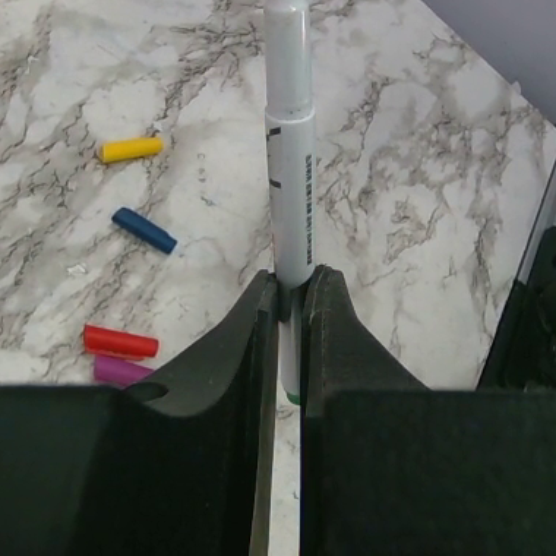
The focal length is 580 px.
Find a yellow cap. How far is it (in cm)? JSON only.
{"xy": [129, 149], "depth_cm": 37.4}
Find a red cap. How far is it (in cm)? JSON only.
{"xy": [109, 343], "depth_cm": 31.5}
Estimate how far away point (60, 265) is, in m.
0.331
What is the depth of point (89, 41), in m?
0.408
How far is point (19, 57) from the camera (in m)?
0.376
